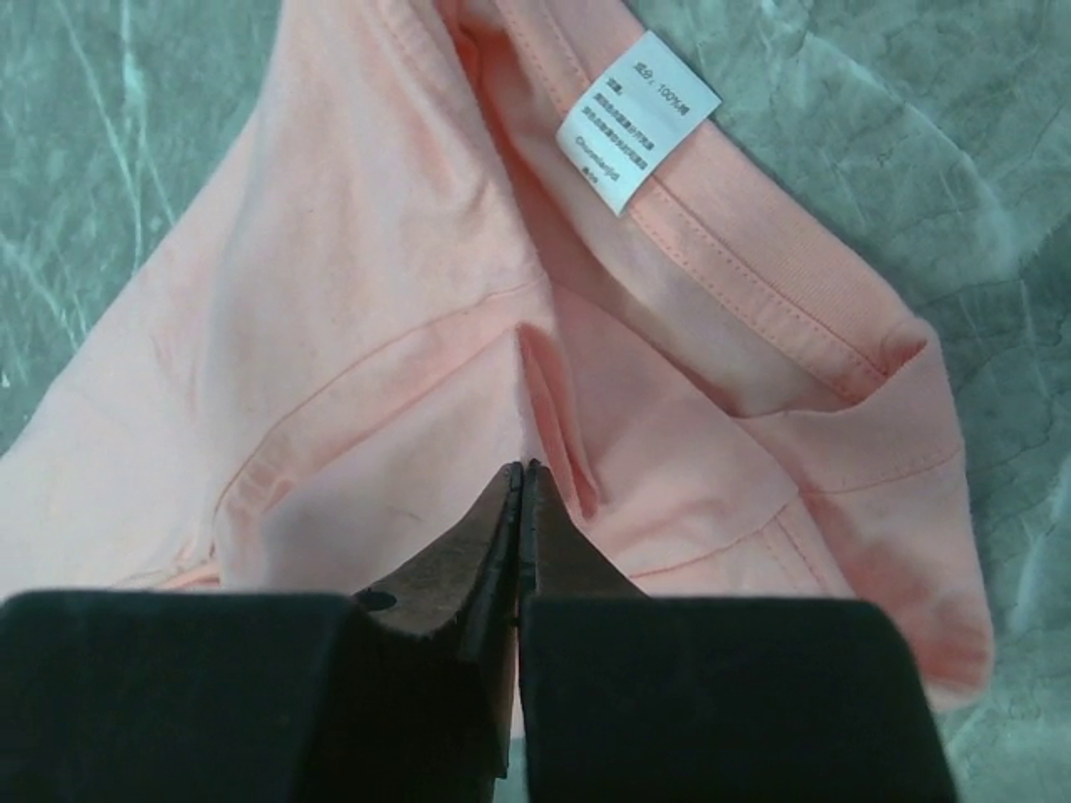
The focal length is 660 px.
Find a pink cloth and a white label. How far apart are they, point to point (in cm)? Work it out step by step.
Pink cloth: pixel (395, 305), depth ≈ 18.9 cm
White label: pixel (648, 101), depth ≈ 15.2 cm
Gap in the image plane ≈ 7.9 cm
Depth gap = 18.9 - 15.2 = 3.7 cm
Distance = sqrt(gap in the image plane^2 + depth gap^2) = sqrt(7.9^2 + 3.7^2) = 8.7 cm
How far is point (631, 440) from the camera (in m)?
0.176
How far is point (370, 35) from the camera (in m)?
0.149
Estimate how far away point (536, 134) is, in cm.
16.4
